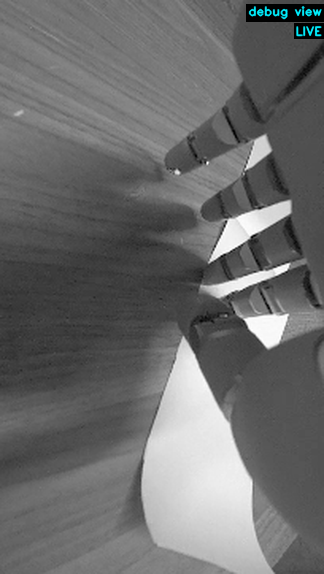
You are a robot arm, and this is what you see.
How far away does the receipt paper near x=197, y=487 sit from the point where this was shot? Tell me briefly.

Roughly 133 mm.

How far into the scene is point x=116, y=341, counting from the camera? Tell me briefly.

The camera is 147 mm from point x=116, y=341.

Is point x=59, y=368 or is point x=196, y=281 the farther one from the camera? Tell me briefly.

Point x=196, y=281 is farther.

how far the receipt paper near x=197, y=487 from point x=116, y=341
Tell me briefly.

Best guess: 64 mm.

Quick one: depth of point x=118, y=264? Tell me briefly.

About 159 mm from the camera.

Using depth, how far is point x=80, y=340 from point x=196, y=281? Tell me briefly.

Approximately 79 mm.

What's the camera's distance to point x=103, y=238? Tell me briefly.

It's 157 mm away.

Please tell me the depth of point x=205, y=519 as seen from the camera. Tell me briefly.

133 mm.

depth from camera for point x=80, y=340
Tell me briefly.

About 135 mm.

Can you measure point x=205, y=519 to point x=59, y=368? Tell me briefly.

Roughly 78 mm.

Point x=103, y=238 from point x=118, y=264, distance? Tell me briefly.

Estimated: 12 mm.

